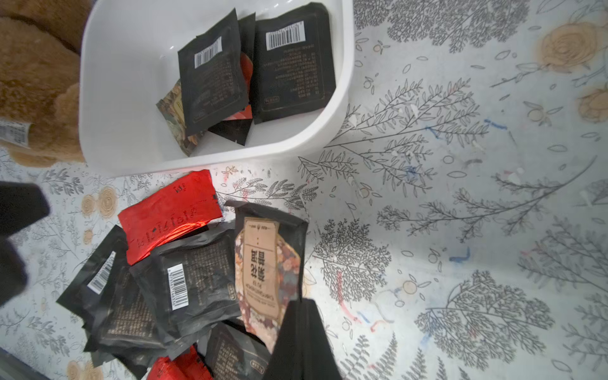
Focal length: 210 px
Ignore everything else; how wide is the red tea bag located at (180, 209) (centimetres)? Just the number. 4.8
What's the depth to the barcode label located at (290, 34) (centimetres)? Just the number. 18.6
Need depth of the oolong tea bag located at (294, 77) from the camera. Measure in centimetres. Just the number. 18.7
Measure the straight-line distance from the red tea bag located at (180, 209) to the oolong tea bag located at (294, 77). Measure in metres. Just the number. 0.155
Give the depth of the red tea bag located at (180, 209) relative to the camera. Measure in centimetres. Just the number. 20.3
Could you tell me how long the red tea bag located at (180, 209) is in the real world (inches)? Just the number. 3.9
